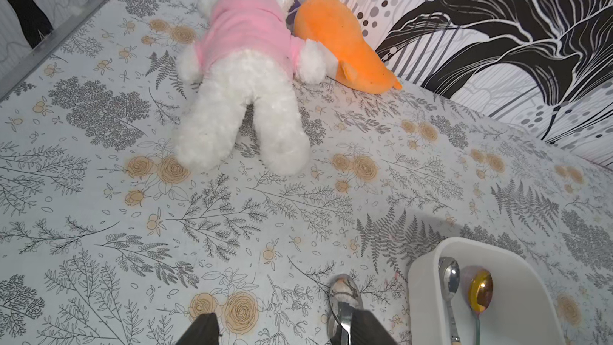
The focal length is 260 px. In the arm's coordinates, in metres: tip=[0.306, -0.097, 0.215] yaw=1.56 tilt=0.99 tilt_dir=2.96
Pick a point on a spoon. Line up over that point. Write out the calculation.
Spoon: pixel (481, 285)
Going straight down, the gripper lands at: (231, 325)
Error right in the picture ≈ 0.322 m
Error up in the picture ≈ 0.042 m
Picture right, in the arm's axes = (cos(yaw), sin(yaw)) = (cos(1.56), sin(1.56)) = (0.011, 1.000)
Picture up, in the arm's axes = (-sin(yaw), cos(yaw)) = (-1.000, 0.011)
Move = error right * picture right + error up * picture up = 0.322 * (0.011, 1.000) + 0.042 * (-1.000, 0.011) = (-0.038, 0.322) m
Target = tip + move = (0.306, -0.097) + (-0.038, 0.322) = (0.268, 0.225) m
Distance to move = sqrt((-0.038)^2 + 0.322^2) = 0.324 m
Lined up already (within 0.02 m)? 0.324 >= 0.02, so no
